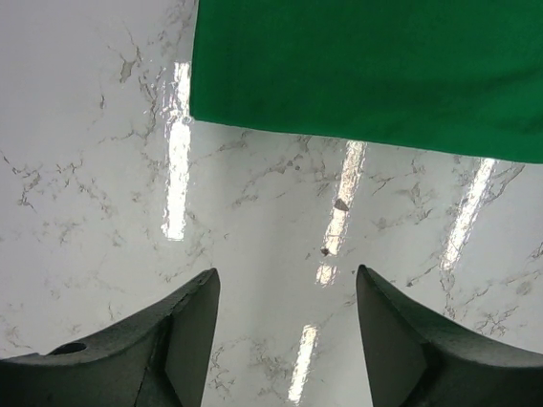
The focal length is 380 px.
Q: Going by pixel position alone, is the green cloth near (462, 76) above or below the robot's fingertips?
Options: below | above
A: above
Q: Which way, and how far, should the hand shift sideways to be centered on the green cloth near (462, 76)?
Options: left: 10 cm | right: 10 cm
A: right: 10 cm
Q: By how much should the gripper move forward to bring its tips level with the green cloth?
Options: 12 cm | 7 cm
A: 12 cm
